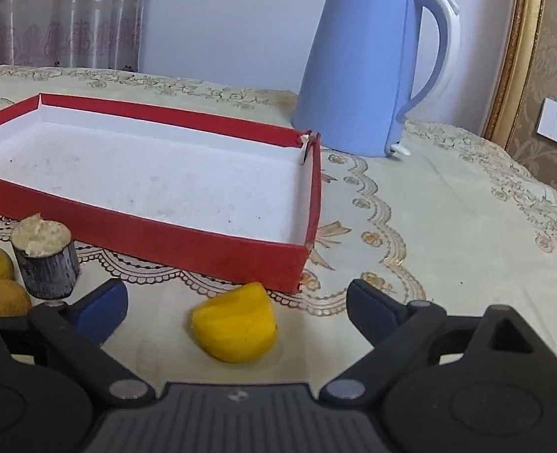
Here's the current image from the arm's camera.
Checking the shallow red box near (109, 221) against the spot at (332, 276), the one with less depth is the shallow red box near (109, 221).
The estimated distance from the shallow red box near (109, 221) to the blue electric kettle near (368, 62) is 34 cm.
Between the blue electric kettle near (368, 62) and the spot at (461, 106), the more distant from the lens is the spot at (461, 106).
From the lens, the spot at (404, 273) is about 26 cm away.
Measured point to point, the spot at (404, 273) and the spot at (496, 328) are 18 cm apart.
